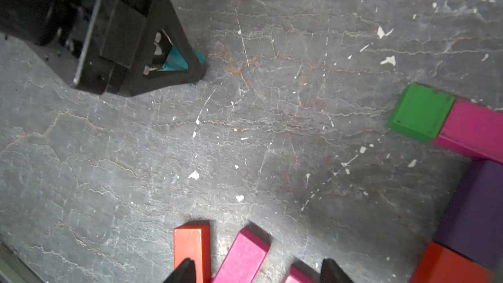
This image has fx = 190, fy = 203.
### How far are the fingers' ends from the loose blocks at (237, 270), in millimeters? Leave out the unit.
75

